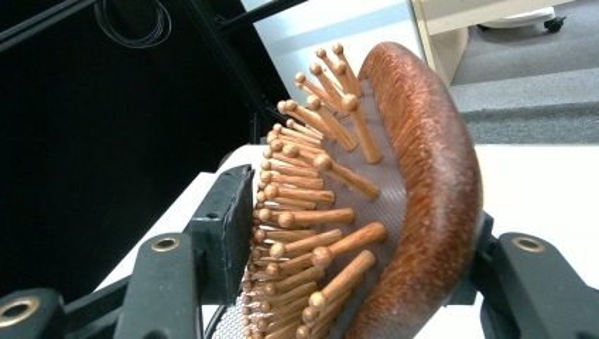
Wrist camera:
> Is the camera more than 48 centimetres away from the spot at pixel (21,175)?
yes
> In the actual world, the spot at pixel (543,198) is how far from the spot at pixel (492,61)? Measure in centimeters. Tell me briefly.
Roughly 145.4 centimetres in a straight line.
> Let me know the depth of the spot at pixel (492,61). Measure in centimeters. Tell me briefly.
141.9 centimetres, roughly.
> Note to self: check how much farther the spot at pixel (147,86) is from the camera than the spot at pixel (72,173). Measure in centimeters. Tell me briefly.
By about 17.9 centimetres.
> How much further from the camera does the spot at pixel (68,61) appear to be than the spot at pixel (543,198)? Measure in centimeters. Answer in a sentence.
It's 78.9 centimetres deeper.
